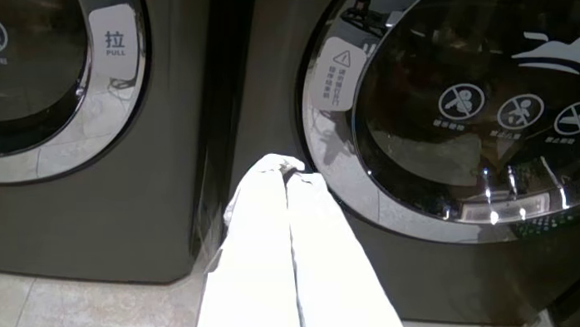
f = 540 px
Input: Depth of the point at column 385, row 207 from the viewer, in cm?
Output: roughly 82.6 cm
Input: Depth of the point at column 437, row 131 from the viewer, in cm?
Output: roughly 73.9 cm
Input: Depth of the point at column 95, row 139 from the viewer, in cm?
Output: roughly 74.0 cm
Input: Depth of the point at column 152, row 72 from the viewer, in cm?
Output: roughly 67.5 cm
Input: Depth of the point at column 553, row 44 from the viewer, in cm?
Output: roughly 64.1 cm
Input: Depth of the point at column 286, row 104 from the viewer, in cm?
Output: roughly 70.2 cm
